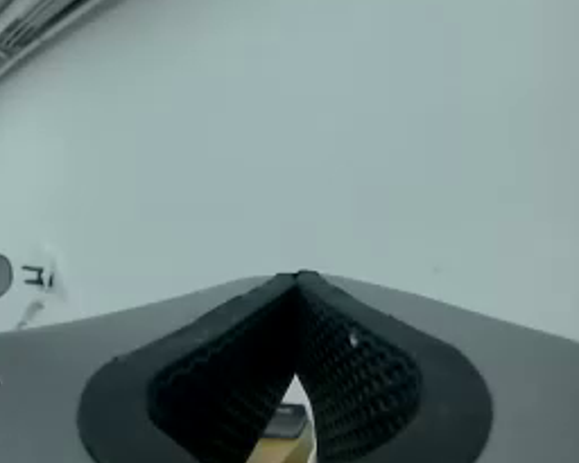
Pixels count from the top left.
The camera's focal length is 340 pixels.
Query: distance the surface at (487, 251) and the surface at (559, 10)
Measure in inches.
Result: 25.7 in
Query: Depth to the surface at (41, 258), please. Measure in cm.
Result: 152.7 cm
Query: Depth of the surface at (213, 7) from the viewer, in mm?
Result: 1104 mm
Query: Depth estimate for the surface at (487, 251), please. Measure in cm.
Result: 75.1 cm
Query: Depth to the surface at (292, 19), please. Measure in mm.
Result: 957 mm
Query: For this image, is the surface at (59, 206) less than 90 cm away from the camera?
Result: no
